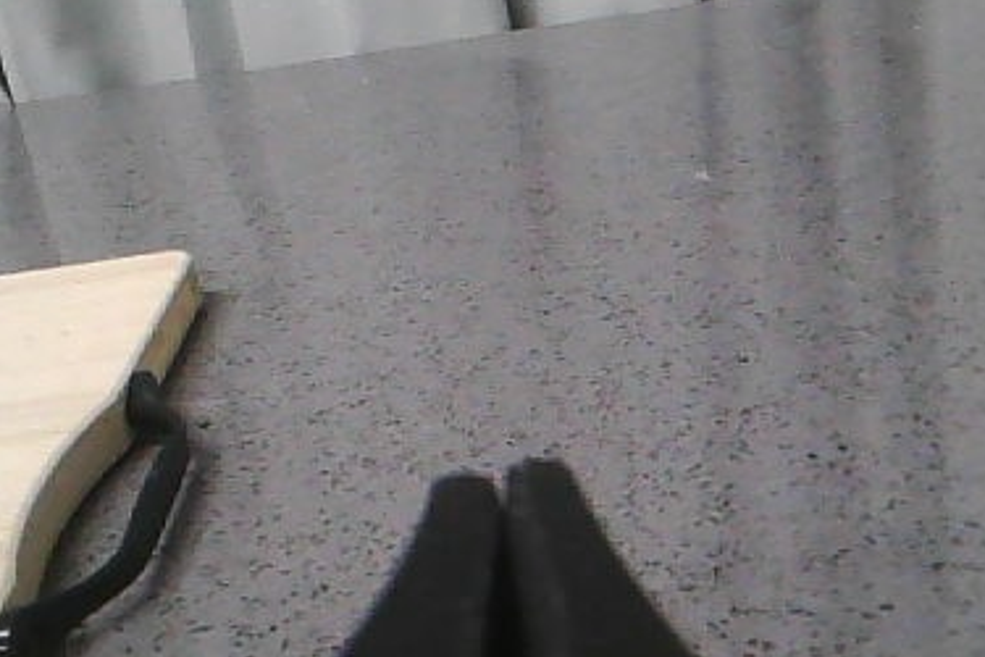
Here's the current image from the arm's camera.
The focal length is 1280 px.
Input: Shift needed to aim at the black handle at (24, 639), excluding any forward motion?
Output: 9.6 centimetres left; 10.0 centimetres down
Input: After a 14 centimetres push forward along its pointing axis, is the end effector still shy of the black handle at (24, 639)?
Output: no
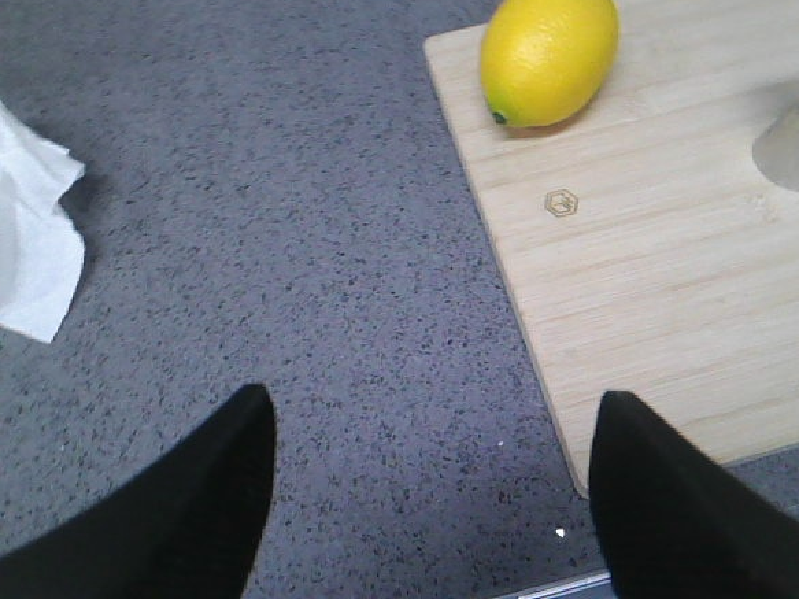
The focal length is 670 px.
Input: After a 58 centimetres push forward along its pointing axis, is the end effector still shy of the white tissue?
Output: no
